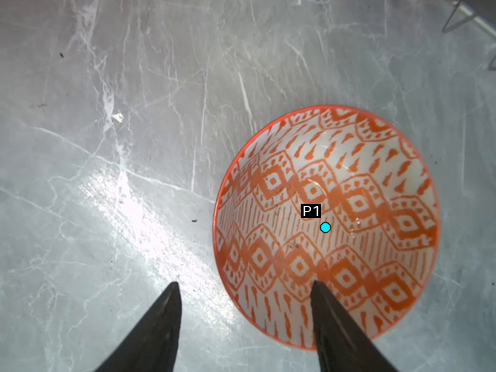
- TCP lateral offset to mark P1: 5.7 cm right
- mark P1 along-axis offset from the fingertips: 6.0 cm
